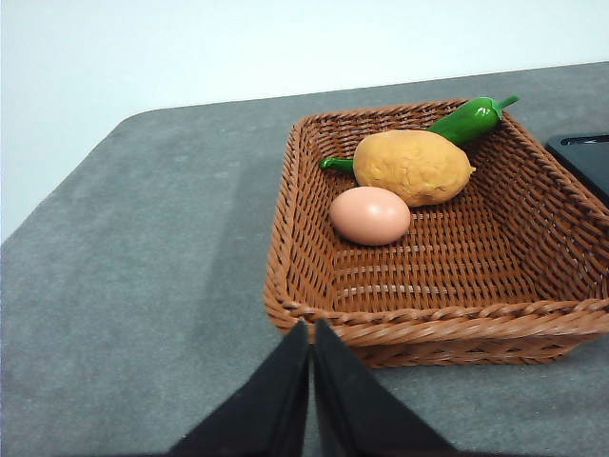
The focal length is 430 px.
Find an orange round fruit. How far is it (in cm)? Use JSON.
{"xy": [413, 166], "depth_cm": 32.8}
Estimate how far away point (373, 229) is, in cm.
30.5
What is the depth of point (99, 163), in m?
0.54
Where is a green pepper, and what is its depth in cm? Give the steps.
Location: (463, 119)
Opposite edges: (465, 101), (485, 133)
Size in pixels = √((485 - 465)² + (133 - 101)²) = 38 px
True size ≈ 3.3 cm
Depth = focal length × true size / size in pixels = 430 × 3.3 / 38 = 37.3 cm
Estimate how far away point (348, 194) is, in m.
0.32
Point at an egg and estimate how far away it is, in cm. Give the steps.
Location: (370, 214)
Opposite edges: (329, 216), (410, 216)
Size in pixels = 410 - 329 = 81 px
True size ≈ 5.8 cm
Depth = focal length × true size / size in pixels = 430 × 5.8 / 81 = 30.8 cm
